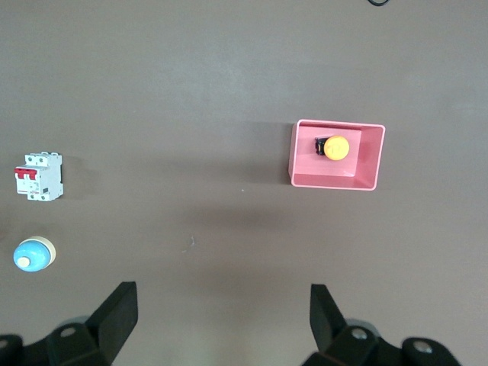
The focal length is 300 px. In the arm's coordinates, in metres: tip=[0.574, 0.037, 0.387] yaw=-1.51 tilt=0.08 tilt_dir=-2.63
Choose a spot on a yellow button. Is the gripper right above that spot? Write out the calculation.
Yellow button: at (336, 148)
Spot straight below the gripper: (230, 176)
Gap right in the image ≈ 0.167 m
Gap up in the image ≈ 0.057 m
Image right, in the arm's axes = (cos(yaw), sin(yaw)) = (cos(-1.51), sin(-1.51)) = (0.061, -0.998)
Image up, in the arm's axes = (-sin(yaw), cos(yaw)) = (0.998, 0.061)
Move = gap right × image right + gap up × image up = 0.167 × (0.061, -0.998) + 0.057 × (0.998, 0.061) = (0.067, -0.163) m
Target = tip + move = (0.574, 0.037) + (0.067, -0.163) = (0.641, -0.126) m
Length of the move = √(0.067² + (-0.163)²) = 0.176 m
Lined up (within 0.02 m)? 0.176 ≥ 0.02, so no
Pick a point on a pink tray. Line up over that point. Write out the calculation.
Pink tray: at (310, 169)
Spot straight below the gripper: (230, 176)
Gap right in the image ≈ 0.149 m
Gap up in the image ≈ 0.011 m
Image right, in the arm's axes = (cos(yaw), sin(yaw)) = (cos(-1.51), sin(-1.51)) = (0.061, -0.998)
Image up, in the arm's axes = (-sin(yaw), cos(yaw)) = (0.998, 0.061)
Move = gap right × image right + gap up × image up = 0.149 × (0.061, -0.998) + 0.011 × (0.998, 0.061) = (0.020, -0.148) m
Target = tip + move = (0.574, 0.037) + (0.020, -0.148) = (0.594, -0.111) m
Length of the move = √(0.020² + (-0.148)²) = 0.149 m
Lined up before the move (within 0.02 m)? 0.149 ≥ 0.02, so no
